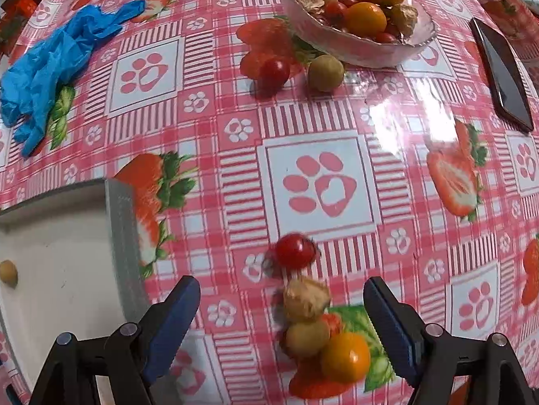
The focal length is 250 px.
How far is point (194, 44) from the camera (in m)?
0.170
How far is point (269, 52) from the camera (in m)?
0.171
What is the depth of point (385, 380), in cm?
15.2
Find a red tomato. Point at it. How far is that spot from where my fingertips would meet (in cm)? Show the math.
Where the fingertips would meet: at (280, 276), depth: about 13.1 cm
Red tomato: at (295, 252), depth: about 14.1 cm
Forward = object depth - fingertip depth = 14.1 - 13.1 = 1.0 cm
Right of the fingertips: about 0.8 cm
Down from the fingertips: about -1.1 cm
Total distance = sqrt(forward^2 + right^2 + down^2) = sqrt(1.0^2 + 0.8^2 + (-1.1)^2) = 1.7 cm
